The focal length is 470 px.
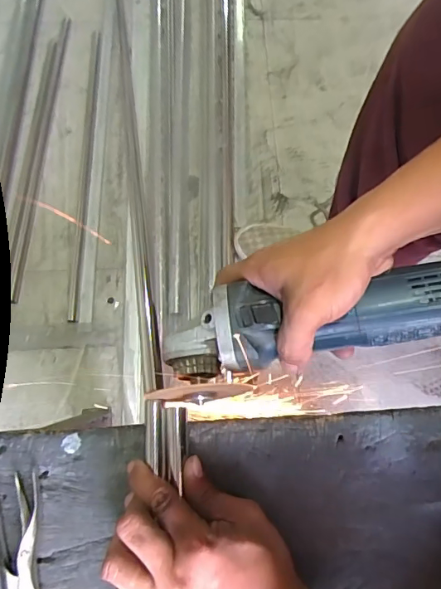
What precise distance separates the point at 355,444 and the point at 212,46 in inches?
36.63

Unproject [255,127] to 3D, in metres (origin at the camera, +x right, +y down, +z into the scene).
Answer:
(0.073, -0.348, 0.977)

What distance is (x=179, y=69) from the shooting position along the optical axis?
3.347ft

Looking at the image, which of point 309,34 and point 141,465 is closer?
point 141,465

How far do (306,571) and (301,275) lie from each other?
24.3 centimetres

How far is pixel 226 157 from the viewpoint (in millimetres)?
946

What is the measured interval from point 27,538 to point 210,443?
6.32 inches

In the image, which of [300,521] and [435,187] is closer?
[435,187]

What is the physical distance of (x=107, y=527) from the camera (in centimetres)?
38.5

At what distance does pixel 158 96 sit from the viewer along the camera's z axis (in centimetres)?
98.0

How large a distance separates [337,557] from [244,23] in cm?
106.4

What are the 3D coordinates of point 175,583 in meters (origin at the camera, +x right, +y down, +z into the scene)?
(-0.030, 0.195, 0.316)

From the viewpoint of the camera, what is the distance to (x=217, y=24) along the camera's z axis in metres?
1.05

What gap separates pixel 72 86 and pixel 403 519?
0.97m

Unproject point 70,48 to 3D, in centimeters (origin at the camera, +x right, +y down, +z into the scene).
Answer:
(-32.4, -52.9, 101.0)

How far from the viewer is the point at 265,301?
380 millimetres

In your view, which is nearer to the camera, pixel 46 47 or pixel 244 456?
pixel 244 456

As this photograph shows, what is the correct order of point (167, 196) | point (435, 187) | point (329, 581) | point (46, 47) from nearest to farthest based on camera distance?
point (435, 187), point (329, 581), point (167, 196), point (46, 47)

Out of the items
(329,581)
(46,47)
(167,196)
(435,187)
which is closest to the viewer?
(435,187)

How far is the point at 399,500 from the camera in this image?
396 mm

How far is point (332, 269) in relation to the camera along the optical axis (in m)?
0.34

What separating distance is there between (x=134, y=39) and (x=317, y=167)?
0.50m

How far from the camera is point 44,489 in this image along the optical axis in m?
0.39
